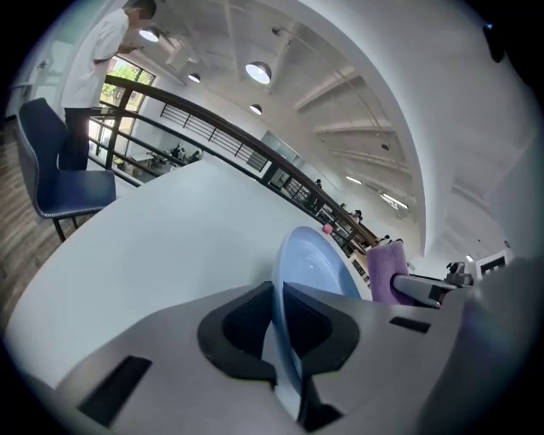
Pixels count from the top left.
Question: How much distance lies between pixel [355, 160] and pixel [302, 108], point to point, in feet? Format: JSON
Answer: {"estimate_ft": 10.7}

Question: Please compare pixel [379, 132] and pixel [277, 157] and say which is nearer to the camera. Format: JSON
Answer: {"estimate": "pixel [277, 157]"}

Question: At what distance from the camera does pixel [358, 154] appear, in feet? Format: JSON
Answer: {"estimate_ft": 14.0}

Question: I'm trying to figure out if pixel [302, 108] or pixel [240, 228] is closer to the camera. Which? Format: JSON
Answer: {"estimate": "pixel [240, 228]"}

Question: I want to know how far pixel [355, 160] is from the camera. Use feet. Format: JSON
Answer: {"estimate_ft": 15.8}

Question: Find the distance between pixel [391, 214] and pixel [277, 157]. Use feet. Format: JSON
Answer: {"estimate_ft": 19.7}

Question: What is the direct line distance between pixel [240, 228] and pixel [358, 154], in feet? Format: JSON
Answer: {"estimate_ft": 19.6}

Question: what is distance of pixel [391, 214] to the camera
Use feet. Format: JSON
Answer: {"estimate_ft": 13.9}

